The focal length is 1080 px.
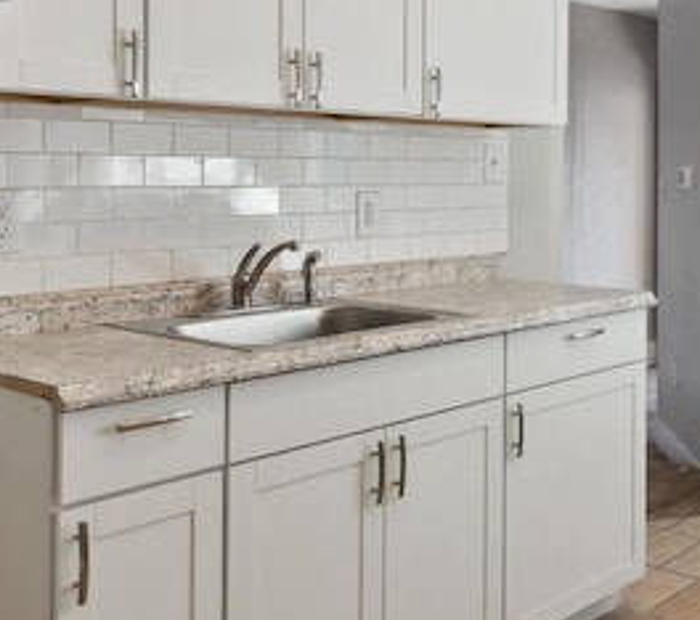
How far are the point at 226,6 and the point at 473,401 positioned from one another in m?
1.10

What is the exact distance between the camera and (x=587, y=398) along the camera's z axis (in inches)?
120

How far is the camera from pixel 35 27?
6.51ft

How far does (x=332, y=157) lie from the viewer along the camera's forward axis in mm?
3122

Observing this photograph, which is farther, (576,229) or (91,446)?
(576,229)

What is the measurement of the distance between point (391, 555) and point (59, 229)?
1039 mm

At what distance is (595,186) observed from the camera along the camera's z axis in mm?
6951

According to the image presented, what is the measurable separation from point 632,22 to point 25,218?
5711 mm

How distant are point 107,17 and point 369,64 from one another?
0.82 meters

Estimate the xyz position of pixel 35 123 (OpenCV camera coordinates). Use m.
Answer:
(-0.71, -0.42, 2.36)

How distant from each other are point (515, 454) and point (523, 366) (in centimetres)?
22

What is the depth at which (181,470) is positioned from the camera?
1.99 metres

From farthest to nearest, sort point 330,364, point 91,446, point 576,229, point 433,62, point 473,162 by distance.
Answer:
point 576,229
point 473,162
point 433,62
point 330,364
point 91,446

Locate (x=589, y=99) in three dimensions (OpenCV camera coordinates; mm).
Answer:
(1526, -1351, 6846)

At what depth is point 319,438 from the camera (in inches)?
89.2

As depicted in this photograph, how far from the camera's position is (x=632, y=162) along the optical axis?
23.9 ft

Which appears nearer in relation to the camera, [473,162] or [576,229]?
[473,162]

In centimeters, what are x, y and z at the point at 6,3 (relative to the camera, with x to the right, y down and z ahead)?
(-64, -57, 194)

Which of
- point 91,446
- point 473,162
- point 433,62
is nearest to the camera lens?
point 91,446

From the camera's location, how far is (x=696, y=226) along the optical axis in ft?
16.5

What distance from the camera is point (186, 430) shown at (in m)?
2.00

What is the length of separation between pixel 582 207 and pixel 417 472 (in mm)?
4648

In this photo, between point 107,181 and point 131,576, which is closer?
point 131,576
